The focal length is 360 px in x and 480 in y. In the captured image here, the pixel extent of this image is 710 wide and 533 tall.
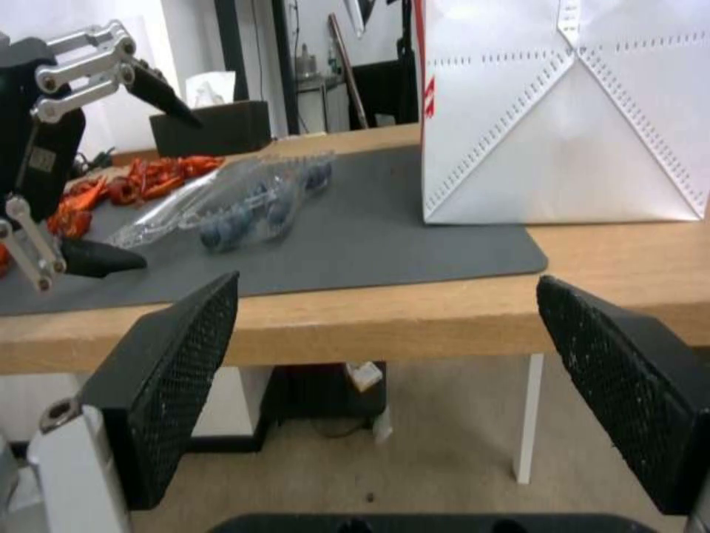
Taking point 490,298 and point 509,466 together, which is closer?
point 490,298

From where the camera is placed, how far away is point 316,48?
2.517m

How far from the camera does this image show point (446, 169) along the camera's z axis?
0.939ft

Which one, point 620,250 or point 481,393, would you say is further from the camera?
point 481,393

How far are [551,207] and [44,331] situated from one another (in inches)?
14.86

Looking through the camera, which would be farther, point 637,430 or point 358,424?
point 358,424

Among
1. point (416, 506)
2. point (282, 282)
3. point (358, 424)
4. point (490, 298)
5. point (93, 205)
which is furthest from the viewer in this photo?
point (358, 424)

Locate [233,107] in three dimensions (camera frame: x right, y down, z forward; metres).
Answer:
(-0.255, -0.255, 0.736)

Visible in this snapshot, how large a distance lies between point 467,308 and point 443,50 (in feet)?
0.479

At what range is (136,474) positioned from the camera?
6.9 cm

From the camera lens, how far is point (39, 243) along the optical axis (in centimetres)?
23.5

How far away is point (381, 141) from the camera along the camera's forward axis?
68.1 cm

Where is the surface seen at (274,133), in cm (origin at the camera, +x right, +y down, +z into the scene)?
(-32.2, -40.6, 139.2)

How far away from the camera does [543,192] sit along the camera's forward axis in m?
0.272

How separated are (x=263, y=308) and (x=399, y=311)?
90mm

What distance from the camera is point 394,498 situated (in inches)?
40.19

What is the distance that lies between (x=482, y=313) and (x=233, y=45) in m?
0.959

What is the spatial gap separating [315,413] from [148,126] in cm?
81.9

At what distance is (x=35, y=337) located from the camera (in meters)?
0.244

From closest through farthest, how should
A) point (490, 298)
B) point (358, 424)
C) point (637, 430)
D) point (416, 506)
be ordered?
point (637, 430)
point (490, 298)
point (416, 506)
point (358, 424)

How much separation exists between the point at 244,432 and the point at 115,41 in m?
1.120

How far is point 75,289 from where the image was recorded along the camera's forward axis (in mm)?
295

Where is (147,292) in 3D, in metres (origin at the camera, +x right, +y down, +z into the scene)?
(-0.162, 0.011, 0.276)
